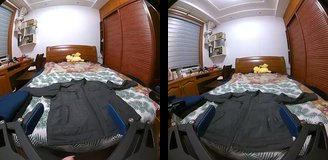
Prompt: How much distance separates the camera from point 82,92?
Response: 598 mm

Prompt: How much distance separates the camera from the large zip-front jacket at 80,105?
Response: 437 mm

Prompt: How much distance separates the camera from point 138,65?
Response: 804 mm

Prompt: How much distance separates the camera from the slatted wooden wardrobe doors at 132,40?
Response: 821 mm

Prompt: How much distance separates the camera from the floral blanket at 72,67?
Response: 1584 mm

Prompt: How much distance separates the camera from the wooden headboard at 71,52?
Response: 1923 mm

